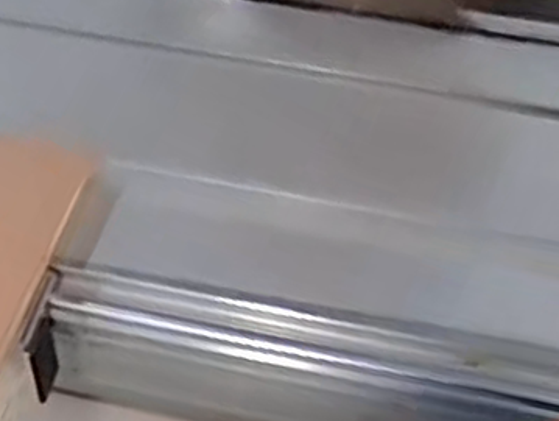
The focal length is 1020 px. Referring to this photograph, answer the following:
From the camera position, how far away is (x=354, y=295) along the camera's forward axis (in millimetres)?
826

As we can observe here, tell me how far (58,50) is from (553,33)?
49.8cm

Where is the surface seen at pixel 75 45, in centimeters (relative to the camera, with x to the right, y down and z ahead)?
(-20.8, -16.7, 102.5)

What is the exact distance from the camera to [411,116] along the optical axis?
3.302 ft

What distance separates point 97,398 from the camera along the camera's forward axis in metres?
1.027

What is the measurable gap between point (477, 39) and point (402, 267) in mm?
313

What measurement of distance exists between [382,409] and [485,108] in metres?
0.309

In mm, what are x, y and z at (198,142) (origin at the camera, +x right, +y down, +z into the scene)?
(-86, -71, 1070)

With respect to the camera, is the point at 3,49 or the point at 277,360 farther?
the point at 3,49

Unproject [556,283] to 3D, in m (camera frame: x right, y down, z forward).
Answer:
(0.222, 0.058, 0.836)

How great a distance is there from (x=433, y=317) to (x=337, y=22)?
0.362 m

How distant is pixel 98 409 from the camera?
1.026 m

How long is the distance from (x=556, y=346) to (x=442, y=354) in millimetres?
87

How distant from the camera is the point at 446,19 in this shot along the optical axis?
103.0cm

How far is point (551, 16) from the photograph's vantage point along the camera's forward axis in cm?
101.2

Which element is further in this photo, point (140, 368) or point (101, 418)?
point (101, 418)

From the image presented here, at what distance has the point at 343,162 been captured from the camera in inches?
41.75

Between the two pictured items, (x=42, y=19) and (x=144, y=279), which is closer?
(x=144, y=279)

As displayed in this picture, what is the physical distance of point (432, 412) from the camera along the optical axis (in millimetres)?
814

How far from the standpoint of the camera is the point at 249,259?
0.836 metres

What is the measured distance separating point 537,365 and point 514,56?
35.6 centimetres
